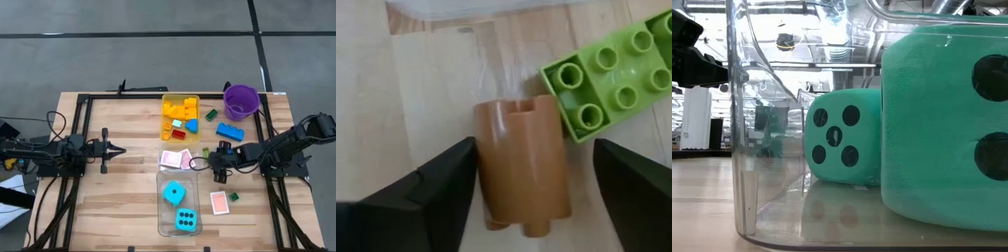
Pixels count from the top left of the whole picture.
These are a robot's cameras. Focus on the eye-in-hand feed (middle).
The forward offset of the light green brick seen at (624, 76) from the gripper's fingertips along the approach axis is 0.8 centimeters.
The alignment correction needed for the light green brick seen at (624, 76) in the tool frame is 3.4 centimeters right and 2.8 centimeters up.
